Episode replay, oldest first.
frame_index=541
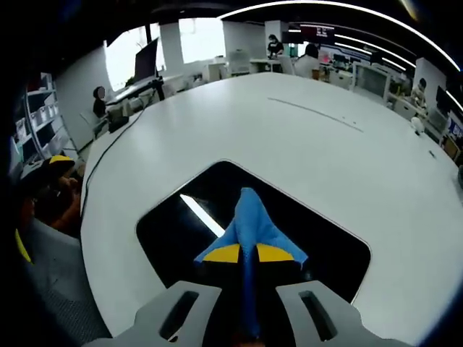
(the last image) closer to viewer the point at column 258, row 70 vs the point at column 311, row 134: point at column 311, row 134
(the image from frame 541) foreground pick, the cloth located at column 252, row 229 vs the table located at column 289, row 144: cloth
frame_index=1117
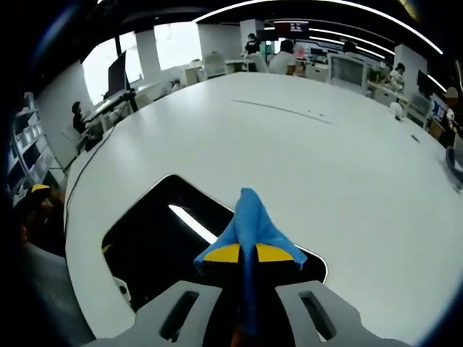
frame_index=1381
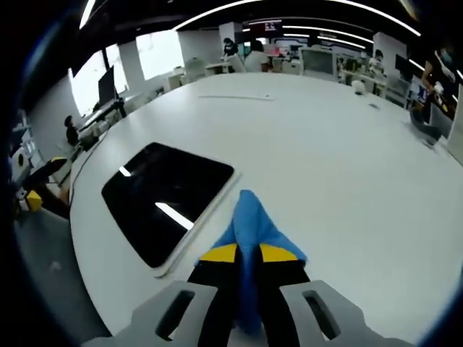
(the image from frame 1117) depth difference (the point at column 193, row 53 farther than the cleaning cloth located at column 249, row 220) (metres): 3.69
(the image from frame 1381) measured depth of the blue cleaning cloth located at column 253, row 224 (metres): 0.12
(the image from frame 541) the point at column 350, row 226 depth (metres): 0.13
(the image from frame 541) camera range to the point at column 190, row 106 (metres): 0.43
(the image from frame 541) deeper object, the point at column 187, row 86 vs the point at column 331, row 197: point at column 187, row 86
